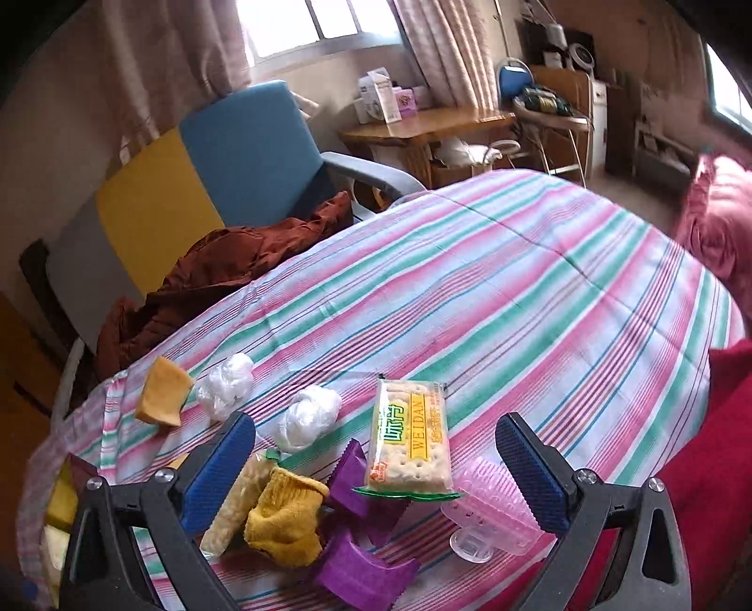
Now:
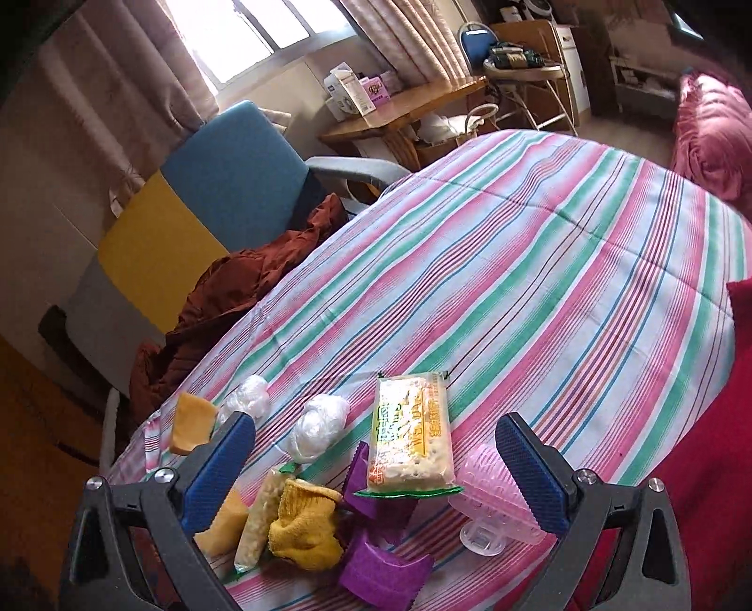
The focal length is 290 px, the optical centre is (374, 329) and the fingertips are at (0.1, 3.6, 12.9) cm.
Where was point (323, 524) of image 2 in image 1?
[309, 518]
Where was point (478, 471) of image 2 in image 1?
[476, 480]
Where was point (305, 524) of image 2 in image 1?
[292, 517]
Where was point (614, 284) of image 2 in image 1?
[608, 332]
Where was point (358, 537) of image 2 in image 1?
[340, 536]
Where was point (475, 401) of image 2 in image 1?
[470, 415]
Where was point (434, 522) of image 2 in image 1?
[420, 528]
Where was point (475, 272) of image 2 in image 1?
[482, 296]
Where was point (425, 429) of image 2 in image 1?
[427, 434]
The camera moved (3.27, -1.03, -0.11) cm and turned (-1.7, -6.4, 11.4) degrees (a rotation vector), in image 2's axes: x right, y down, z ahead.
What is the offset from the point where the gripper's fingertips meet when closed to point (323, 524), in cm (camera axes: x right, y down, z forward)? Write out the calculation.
Same point in image 1: (309, 518)
Lens distortion: too large to triangulate
Depth by eye: about 15.2 cm
Right of the camera: about -3.3 cm
Down from the camera: about 12.5 cm
Offset = (right, down, depth) - fingertips = (-3.3, 12.5, 15.2) - (0.1, 3.6, 12.9) = (-3.4, 8.9, 2.3) cm
Between the fingers? no
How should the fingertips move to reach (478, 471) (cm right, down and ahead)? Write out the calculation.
Same point in image 1: (476, 480)
Lens distortion: too large to triangulate
Depth by eye: about 13.9 cm
Right of the camera: about 5.7 cm
Down from the camera: about 7.9 cm
Offset = (right, down, depth) - fingertips = (5.7, 7.9, 13.9) - (0.1, 3.6, 12.9) = (5.6, 4.3, 1.0) cm
Between the fingers? no
